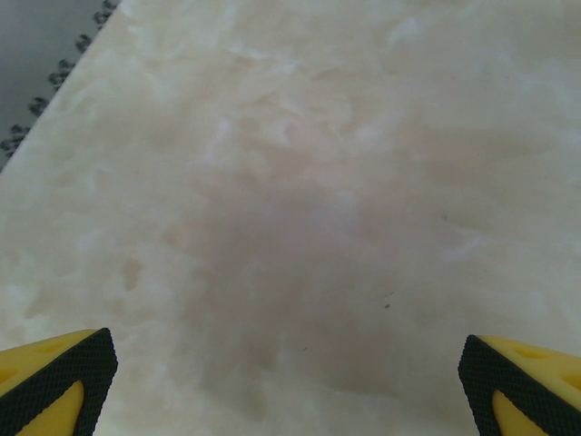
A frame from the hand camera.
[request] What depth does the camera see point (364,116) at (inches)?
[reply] 6.1
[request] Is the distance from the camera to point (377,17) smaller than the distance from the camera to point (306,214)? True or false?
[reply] false
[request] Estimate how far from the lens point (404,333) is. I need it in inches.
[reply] 4.9
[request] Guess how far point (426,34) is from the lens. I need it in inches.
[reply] 6.4
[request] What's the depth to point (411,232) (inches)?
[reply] 5.3
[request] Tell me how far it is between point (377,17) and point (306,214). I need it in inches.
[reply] 4.1
